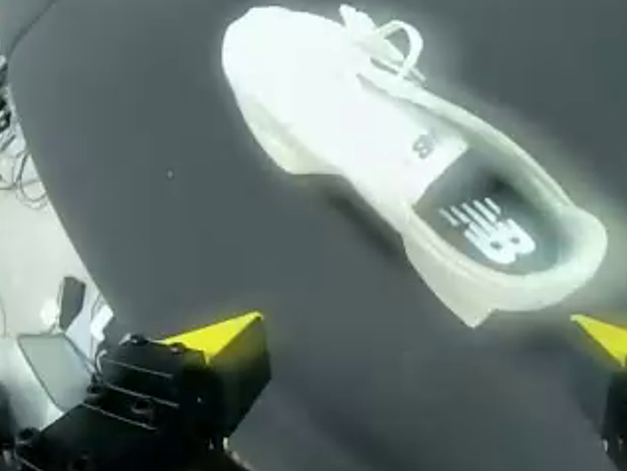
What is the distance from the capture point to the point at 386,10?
0.319 meters

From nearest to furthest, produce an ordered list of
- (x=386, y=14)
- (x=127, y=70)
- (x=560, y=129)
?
1. (x=560, y=129)
2. (x=386, y=14)
3. (x=127, y=70)

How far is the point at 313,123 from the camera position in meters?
0.229

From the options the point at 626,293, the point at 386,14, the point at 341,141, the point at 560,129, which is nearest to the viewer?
the point at 341,141

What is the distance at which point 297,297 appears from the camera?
29.1 centimetres

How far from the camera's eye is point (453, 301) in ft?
0.880

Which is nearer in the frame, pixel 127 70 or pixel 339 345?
pixel 339 345

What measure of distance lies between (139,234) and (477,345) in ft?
0.870

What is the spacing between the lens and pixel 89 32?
364mm

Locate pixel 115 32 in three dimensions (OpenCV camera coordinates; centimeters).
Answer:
(-21.5, -18.9, 35.7)

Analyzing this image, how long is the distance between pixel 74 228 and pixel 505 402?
368mm

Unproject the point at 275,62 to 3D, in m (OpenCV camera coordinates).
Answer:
(-0.027, -0.106, 0.247)

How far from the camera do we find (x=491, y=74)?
0.977 ft

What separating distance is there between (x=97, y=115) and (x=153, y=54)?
0.076 meters

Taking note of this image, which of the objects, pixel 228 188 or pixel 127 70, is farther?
pixel 127 70

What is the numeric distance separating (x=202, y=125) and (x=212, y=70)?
0.051 m

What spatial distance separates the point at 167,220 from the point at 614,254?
0.348 metres

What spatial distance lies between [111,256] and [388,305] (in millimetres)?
221

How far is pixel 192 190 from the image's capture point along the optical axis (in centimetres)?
31.4

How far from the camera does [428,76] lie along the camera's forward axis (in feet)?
0.997

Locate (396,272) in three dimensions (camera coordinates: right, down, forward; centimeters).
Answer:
(5.6, 2.6, 28.4)

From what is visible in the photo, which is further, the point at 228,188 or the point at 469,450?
the point at 228,188

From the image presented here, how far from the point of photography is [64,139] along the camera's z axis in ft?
1.125
